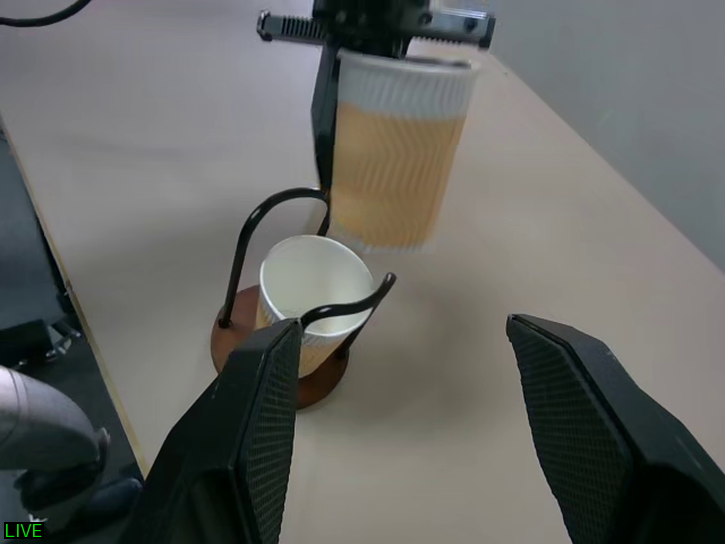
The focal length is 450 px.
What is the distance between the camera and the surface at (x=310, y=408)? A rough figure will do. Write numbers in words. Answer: Three hundred twenty-five millimetres.
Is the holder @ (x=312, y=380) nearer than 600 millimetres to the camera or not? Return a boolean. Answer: True
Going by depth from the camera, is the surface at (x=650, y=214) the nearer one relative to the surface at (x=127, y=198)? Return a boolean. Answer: False
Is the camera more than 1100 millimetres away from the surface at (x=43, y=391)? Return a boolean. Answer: False
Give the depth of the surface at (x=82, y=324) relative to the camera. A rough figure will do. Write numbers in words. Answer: Three hundred seven millimetres.
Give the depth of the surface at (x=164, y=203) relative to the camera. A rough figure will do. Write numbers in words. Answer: Three hundred eighty-seven millimetres.
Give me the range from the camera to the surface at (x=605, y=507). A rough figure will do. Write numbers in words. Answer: Sixty-five millimetres.
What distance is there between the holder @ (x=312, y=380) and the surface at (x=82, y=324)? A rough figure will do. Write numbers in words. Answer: One hundred sixty-six millimetres.
